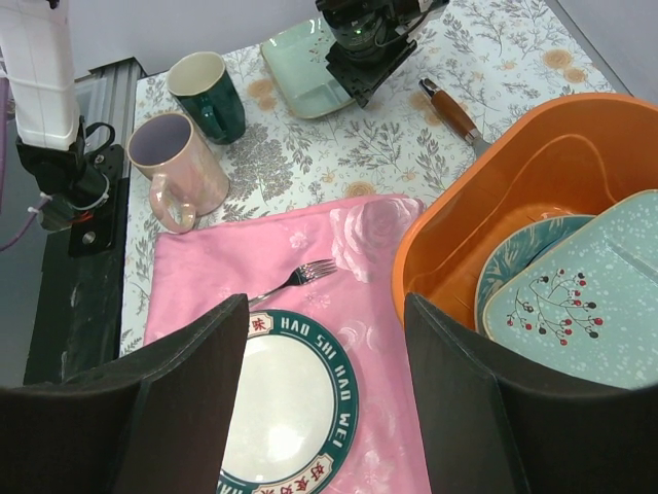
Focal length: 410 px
### After mirroring the image left-to-right, is the floral plate seen at column 579, row 313 on the left or right side?
a) right
b) left
b) left

### If you cut the picture in two and binned the half without the part of the orange bin seen at column 579, row 153, which half, right or left, did you bin?
a) left
b) right
a) left

